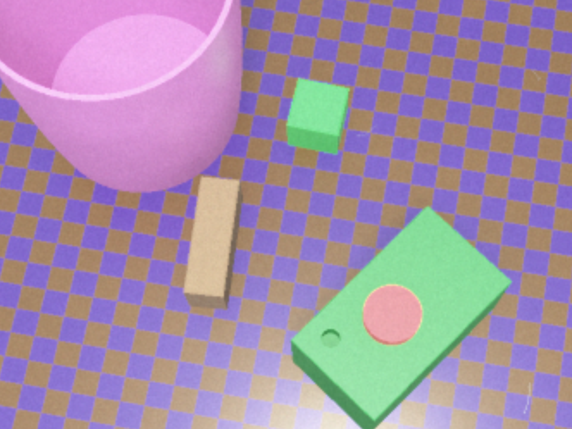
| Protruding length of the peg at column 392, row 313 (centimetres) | 0.8 |
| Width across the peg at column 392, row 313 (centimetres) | 2.6 |
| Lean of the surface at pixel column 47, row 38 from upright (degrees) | 5 |
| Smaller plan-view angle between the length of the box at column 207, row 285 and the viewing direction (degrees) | 11 |
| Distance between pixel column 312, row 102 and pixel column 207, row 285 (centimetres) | 10.9 |
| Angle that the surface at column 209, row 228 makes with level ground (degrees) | 0 |
